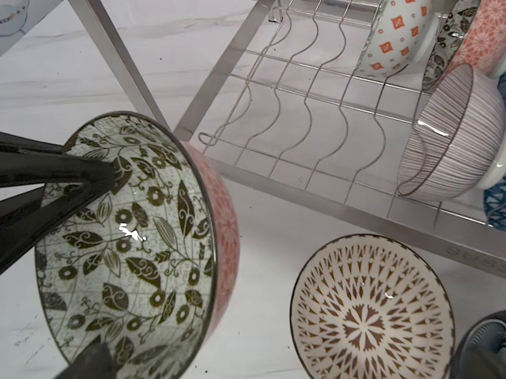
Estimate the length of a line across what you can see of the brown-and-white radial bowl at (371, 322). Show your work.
Actual size ≈ 11.5 cm
Edges: (290, 304), (453, 345)
Size in pixels = √((453 − 290)² + (345 − 304)²) = 168 px
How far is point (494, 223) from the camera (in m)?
0.28
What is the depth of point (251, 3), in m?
0.56
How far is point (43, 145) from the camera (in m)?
0.18
